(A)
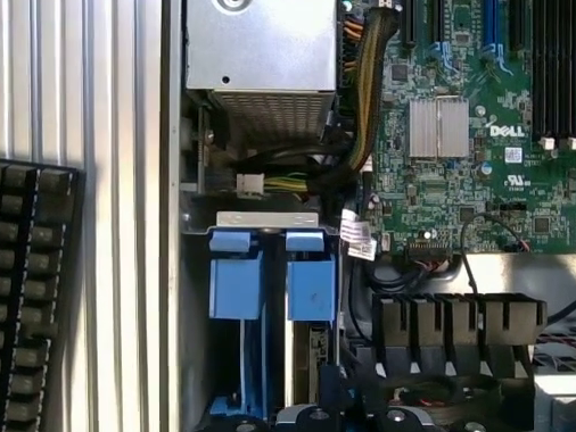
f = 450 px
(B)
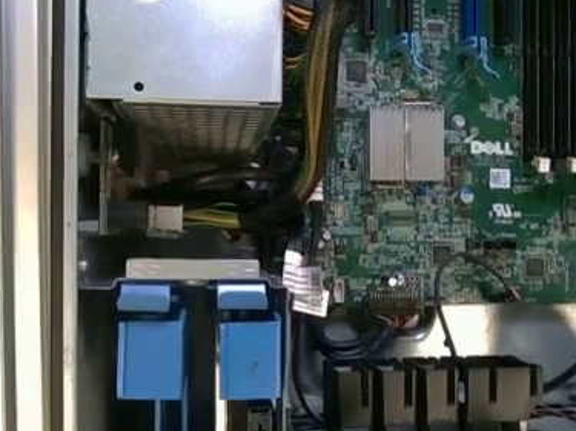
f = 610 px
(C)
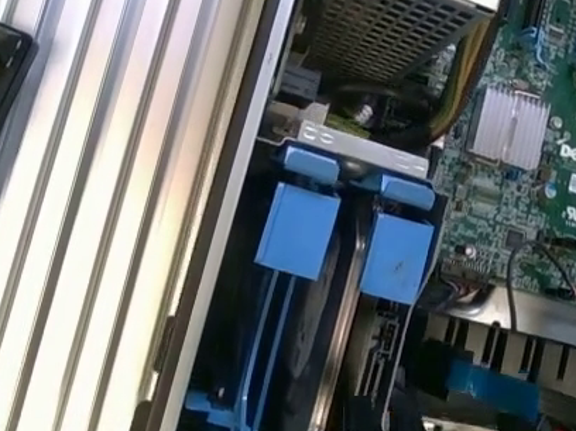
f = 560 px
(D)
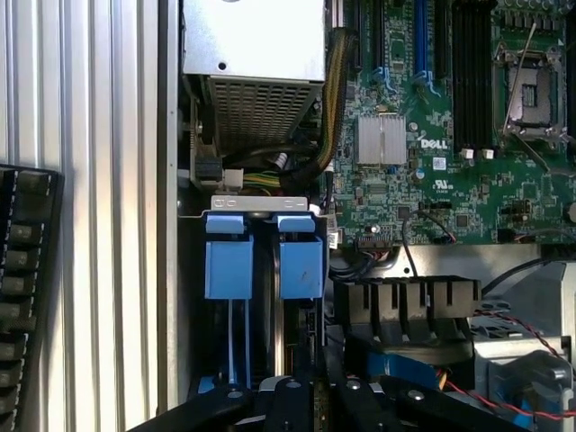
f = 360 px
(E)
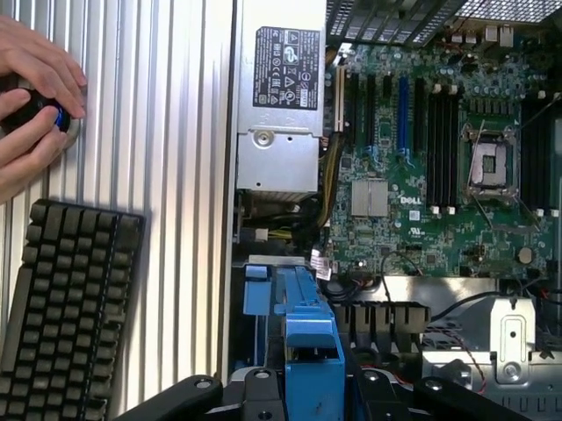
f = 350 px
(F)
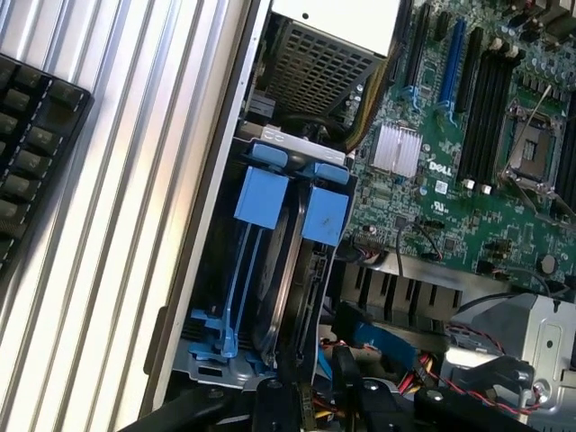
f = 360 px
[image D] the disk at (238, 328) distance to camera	7.6 inches
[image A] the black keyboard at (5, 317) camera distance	12.7 inches
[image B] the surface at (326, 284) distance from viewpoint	13.4 inches
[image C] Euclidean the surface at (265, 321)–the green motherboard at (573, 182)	9.1 inches
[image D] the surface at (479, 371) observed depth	9.4 inches
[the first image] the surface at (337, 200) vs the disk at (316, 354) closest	the disk at (316, 354)
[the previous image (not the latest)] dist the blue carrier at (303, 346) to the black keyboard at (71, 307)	14.1 inches
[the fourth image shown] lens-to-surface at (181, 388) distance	6.0 inches
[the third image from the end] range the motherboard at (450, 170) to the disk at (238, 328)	9.6 inches
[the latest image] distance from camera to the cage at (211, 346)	7.6 inches
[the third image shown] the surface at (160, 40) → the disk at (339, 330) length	8.5 inches
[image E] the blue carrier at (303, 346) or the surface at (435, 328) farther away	the surface at (435, 328)
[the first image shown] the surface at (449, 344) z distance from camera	10.1 inches
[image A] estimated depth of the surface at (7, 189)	12.7 inches
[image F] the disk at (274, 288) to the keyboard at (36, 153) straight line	8.3 inches
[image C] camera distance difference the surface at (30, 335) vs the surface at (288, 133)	5.0 inches
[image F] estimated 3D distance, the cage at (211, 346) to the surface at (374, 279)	4.7 inches
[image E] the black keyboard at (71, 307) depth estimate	14.7 inches
